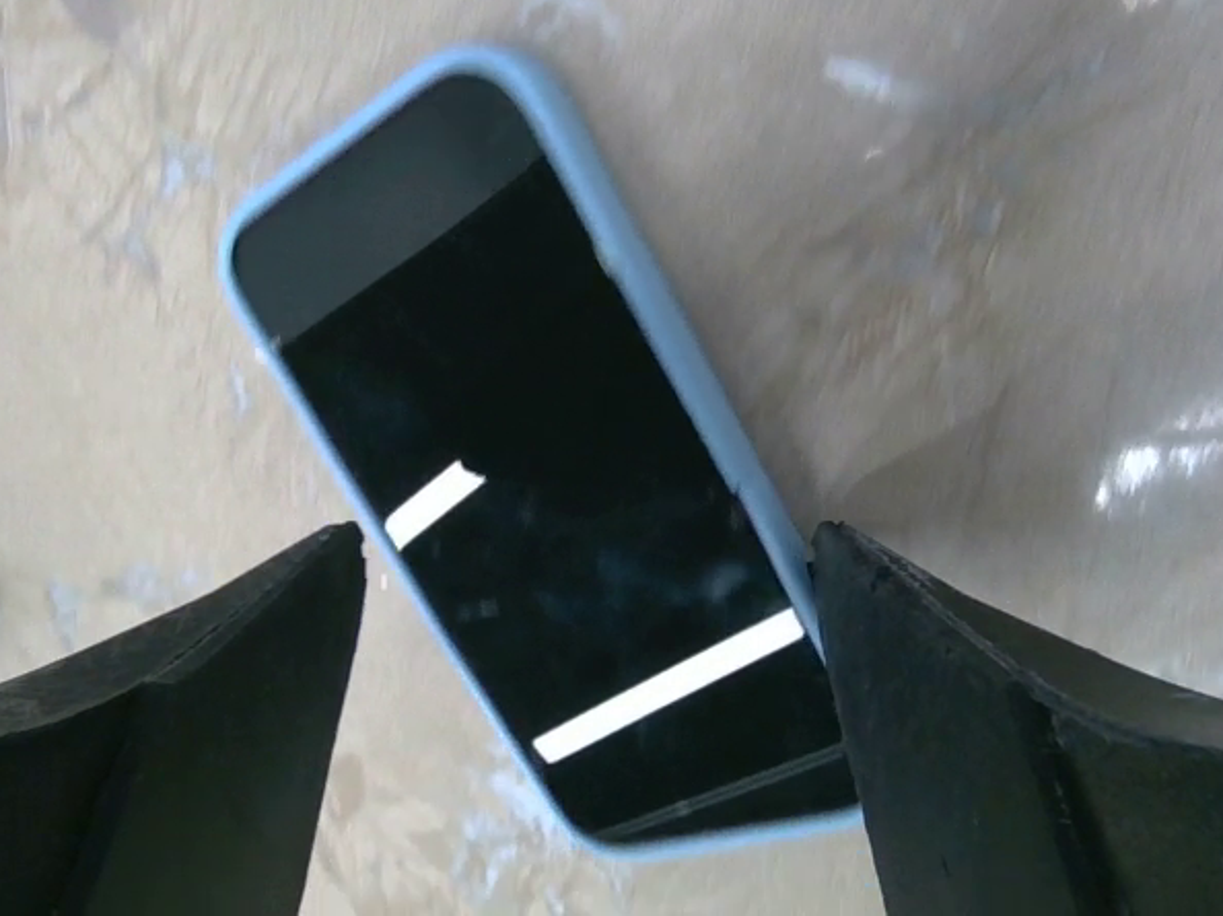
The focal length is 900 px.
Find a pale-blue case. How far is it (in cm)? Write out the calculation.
Position in the image: (507, 402)
Endpoints: (354, 115), (746, 842)
Span in pixels = sqrt((746 - 354)^2 + (842 - 115)^2) = 826 px
Physical span ≈ 15.2 cm
Depth = focal length * physical span / span in pixels = 900 * 15.2 / 826 = 16.6 cm
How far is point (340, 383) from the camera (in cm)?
16.6
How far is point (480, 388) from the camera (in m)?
0.157
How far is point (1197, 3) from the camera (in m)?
0.111
